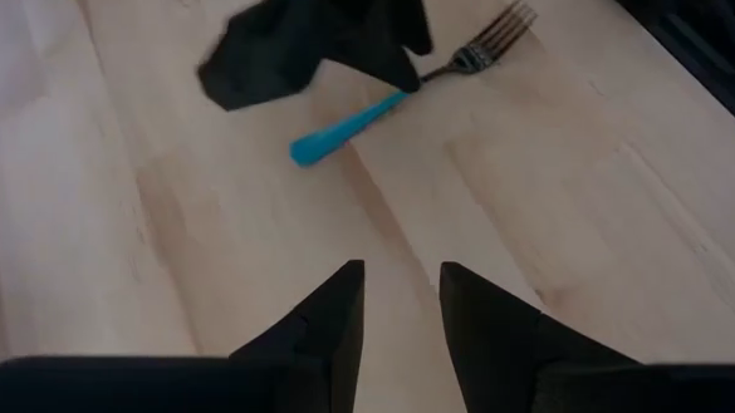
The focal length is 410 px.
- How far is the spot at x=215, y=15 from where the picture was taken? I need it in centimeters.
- That's 31 centimeters.
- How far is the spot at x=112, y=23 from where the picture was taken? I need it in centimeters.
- That's 33 centimeters.
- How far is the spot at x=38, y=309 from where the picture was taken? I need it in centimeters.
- That's 26 centimeters.
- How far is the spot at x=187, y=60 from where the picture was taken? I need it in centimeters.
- That's 30 centimeters.
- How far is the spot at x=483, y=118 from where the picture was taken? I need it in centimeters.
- That's 25 centimeters.
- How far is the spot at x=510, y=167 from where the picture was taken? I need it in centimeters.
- That's 24 centimeters.
